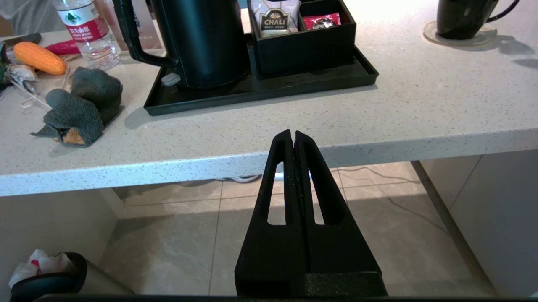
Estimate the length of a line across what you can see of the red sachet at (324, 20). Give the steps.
Real size ~ 6.2 cm
Opposite edges: (305, 23), (340, 19)
Size in pixels = sqrt((340 - 305)**2 + (23 - 19)**2) = 35 px
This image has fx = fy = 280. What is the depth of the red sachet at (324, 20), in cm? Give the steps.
Depth = focal length * real size / size in pixels = 280 * 6.2 / 35 = 49.6 cm
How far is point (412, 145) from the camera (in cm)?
34.2
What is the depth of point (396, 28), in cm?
56.9
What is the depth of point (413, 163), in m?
1.433
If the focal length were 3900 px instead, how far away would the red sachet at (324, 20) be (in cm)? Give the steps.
Depth = focal length * real size / size in pixels = 3900 * 6.2 / 35 = 690.9 cm
